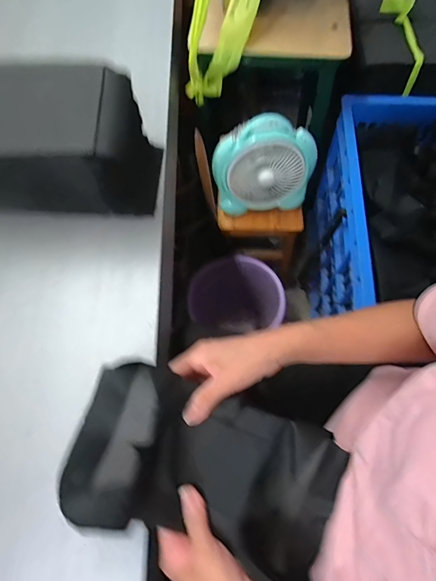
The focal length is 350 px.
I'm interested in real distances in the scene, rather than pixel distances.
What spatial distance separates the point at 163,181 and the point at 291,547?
53.4 cm

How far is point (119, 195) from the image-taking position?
51.6 centimetres

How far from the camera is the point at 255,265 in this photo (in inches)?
40.45

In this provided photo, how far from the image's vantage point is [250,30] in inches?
27.17

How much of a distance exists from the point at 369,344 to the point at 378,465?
4.92 inches

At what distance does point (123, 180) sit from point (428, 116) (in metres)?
0.792

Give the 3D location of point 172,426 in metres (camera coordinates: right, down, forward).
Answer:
(-0.048, 0.146, 0.386)

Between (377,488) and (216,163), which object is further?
(216,163)

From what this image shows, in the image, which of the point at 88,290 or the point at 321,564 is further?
the point at 88,290

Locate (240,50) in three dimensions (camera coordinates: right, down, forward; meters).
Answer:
(0.047, -0.490, 0.699)

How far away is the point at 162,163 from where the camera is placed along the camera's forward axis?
0.606m

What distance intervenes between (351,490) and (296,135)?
0.675 m

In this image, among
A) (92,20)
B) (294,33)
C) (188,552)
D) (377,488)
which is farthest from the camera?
(92,20)

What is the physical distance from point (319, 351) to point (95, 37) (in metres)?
0.843

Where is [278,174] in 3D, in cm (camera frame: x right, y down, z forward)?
(14.1, -26.9, 80.0)

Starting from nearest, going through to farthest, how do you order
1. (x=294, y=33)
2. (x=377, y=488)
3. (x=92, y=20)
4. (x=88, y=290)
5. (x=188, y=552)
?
(x=377, y=488)
(x=188, y=552)
(x=88, y=290)
(x=294, y=33)
(x=92, y=20)

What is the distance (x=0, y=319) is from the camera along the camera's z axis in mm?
516

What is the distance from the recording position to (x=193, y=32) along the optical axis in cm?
66.3

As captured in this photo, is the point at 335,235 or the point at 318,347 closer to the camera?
the point at 318,347

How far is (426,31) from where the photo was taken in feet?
2.850

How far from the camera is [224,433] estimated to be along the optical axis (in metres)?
0.388

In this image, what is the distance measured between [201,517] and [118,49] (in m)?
0.886

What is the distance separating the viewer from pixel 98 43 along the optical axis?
0.780 m
